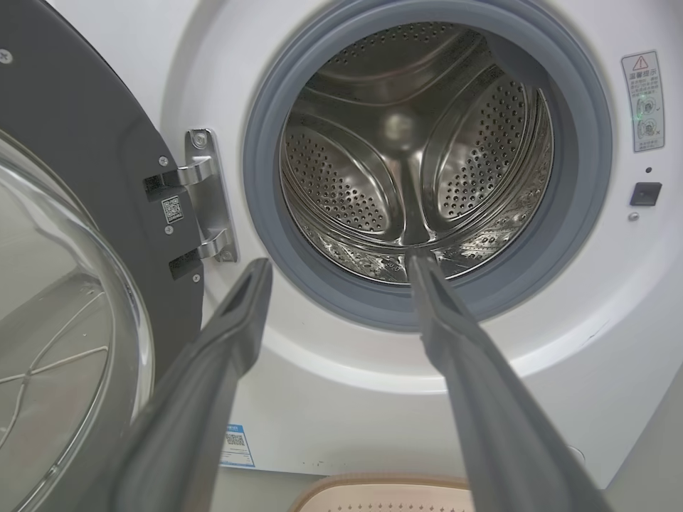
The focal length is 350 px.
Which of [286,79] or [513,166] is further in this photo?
[513,166]

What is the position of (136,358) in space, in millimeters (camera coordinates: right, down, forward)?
(-128, 64, 221)

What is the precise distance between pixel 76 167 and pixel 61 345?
0.125m

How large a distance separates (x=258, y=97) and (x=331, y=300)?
0.225m

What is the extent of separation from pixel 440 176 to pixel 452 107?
13.2cm

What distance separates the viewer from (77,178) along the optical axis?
23.1 centimetres

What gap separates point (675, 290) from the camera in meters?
0.329

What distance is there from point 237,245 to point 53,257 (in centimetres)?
18.7

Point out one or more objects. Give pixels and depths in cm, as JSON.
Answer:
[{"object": "open door", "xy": [2, 285], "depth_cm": 20.6}, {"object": "drum", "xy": [414, 149], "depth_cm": 67.7}]

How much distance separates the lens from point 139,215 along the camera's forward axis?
0.906ft

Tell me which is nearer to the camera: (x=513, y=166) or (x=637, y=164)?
(x=637, y=164)

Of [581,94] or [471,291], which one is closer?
[581,94]

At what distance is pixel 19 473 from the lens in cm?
24.6

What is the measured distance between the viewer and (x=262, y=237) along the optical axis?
1.238 feet

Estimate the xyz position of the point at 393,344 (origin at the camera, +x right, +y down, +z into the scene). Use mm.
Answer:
(63, 108, 431)

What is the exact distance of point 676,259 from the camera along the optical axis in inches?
12.34

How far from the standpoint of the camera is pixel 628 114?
27.8cm

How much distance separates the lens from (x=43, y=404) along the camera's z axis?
256 millimetres
